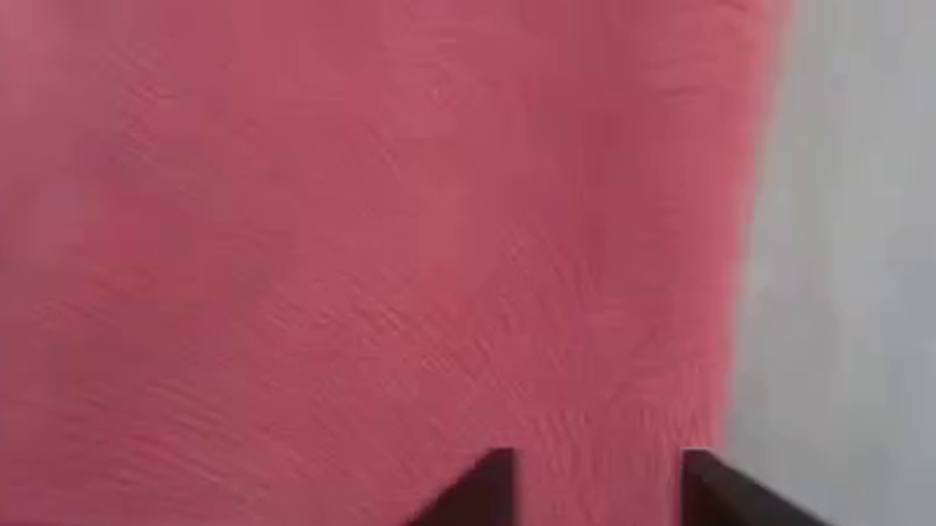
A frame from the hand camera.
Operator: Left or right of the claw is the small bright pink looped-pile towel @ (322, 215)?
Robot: left
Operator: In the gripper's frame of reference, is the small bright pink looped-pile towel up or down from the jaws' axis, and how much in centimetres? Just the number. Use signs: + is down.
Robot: -2.8
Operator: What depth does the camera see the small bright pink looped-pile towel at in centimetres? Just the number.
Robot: 14.9
